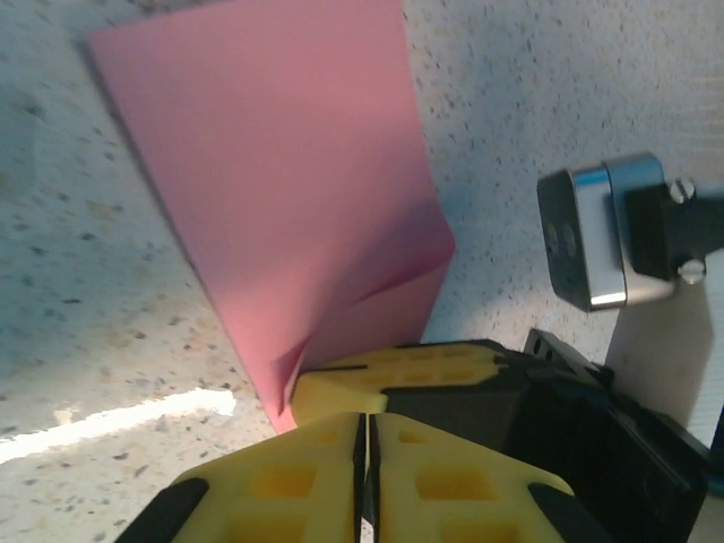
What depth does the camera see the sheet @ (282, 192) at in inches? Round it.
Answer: Depth: 5 inches.
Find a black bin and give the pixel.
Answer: No black bin in view, so I can't say.
